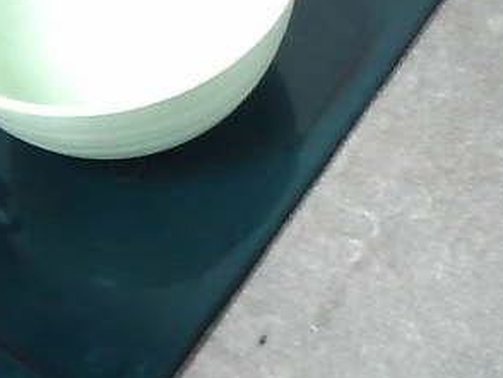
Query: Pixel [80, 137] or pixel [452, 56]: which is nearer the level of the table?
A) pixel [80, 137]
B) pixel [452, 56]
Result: B
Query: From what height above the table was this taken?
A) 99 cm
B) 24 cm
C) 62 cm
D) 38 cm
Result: B
